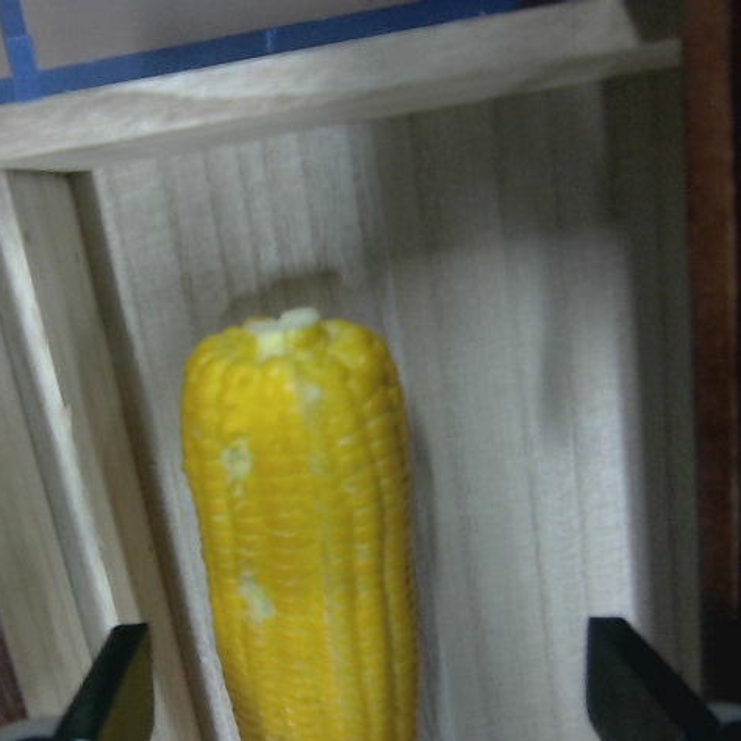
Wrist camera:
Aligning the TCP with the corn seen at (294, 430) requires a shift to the left.
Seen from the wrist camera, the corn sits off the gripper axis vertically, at 49 mm up.
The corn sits 142 mm from the camera.
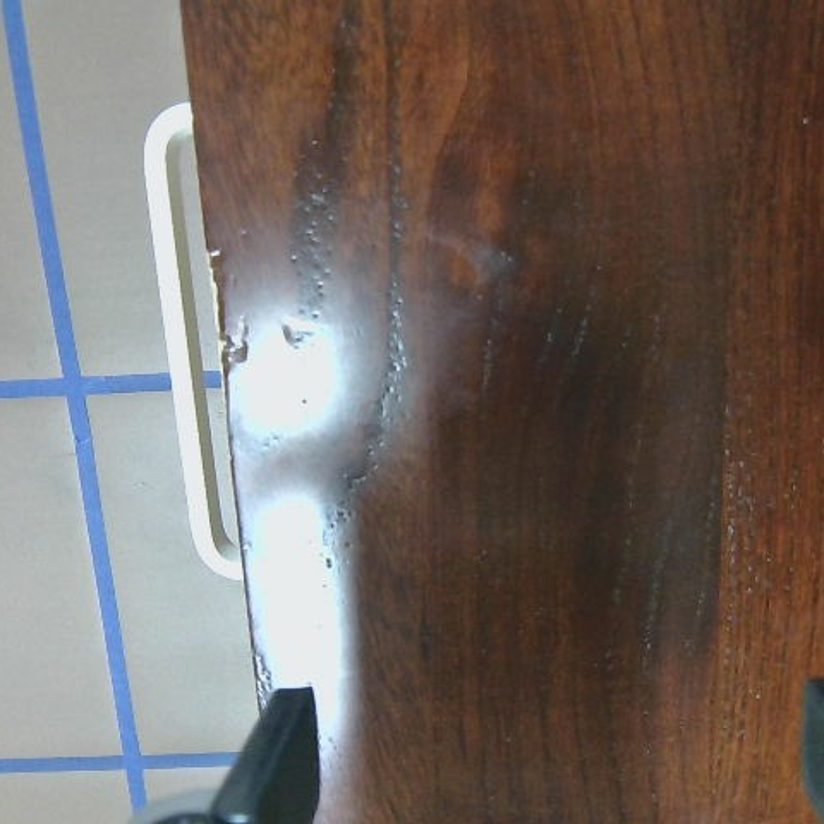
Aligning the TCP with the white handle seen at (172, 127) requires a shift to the left.
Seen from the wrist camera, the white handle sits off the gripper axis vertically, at 140 mm up.
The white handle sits 263 mm from the camera.
